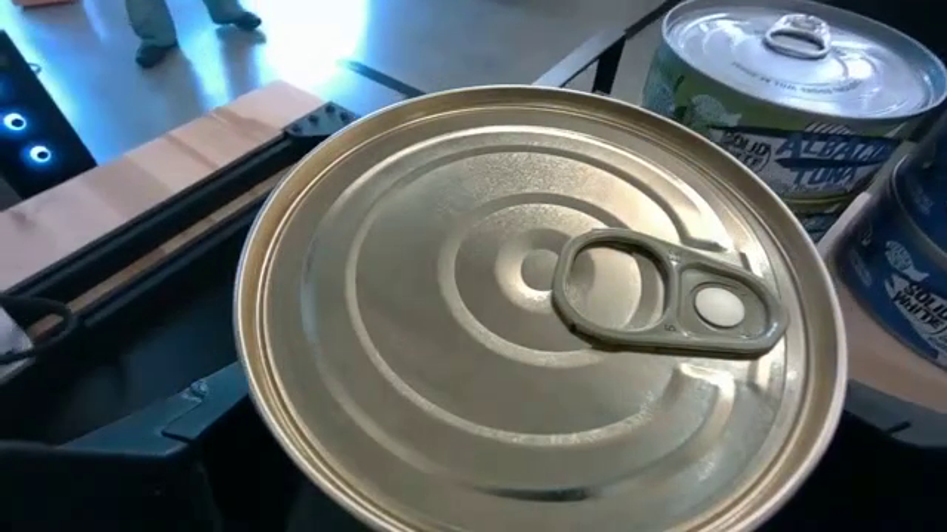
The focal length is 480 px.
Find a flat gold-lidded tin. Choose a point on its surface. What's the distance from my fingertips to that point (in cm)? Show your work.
Where the fingertips would meet: at (520, 348), depth ≈ 10.9 cm
Flat gold-lidded tin: at (540, 309), depth ≈ 7.7 cm
Forward = object depth - fingertip depth = 7.7 - 10.9 = -3.2 cm
Right of the fingertips ≈ 0.0 cm
Down from the fingertips ≈ -1.2 cm
Distance = √(forward² + right² + down²) = √((-3.2)² + 0.0² + (-1.2)²) = 3.4 cm
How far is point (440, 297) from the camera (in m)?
0.077
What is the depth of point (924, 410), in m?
0.066
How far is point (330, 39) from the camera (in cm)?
238.5
